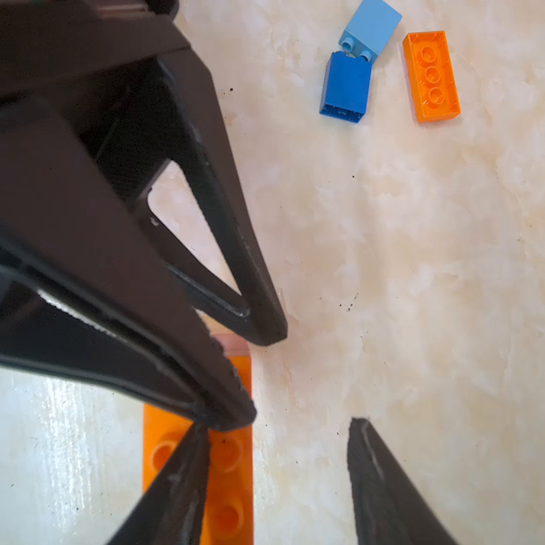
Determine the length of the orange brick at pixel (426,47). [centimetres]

6.8 cm

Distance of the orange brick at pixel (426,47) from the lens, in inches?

10.4 in

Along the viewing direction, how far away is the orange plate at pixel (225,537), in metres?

0.096 m

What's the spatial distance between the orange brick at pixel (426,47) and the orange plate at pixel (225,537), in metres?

0.309 m

